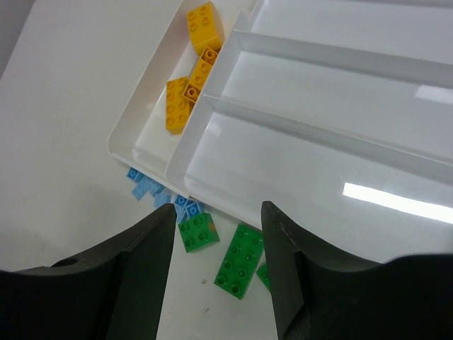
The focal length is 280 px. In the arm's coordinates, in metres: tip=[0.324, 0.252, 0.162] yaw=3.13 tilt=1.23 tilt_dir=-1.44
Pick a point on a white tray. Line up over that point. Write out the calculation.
White tray: at (318, 153)
Going straight down, the gripper lands at: (276, 233)
Gap right in the picture ≈ 0.048 m
Gap up in the picture ≈ 0.074 m
Picture right, in the arm's axes = (cos(yaw), sin(yaw)) = (cos(3.13), sin(3.13)) = (-1.000, 0.012)
Picture up, in the arm's axes = (-sin(yaw), cos(yaw)) = (-0.012, -1.000)
Move = gap right × picture right + gap up × picture up = 0.048 × (-1.000, 0.012) + 0.074 × (-0.012, -1.000) = (-0.049, -0.073) m
New position = tip + move = (0.324, 0.252) + (-0.049, -0.073) = (0.275, 0.179) m
Length of the move = √((-0.049)² + (-0.073)²) = 0.088 m
Lined up before moving (within 0.02 m)? 0.088 ≥ 0.02, so no
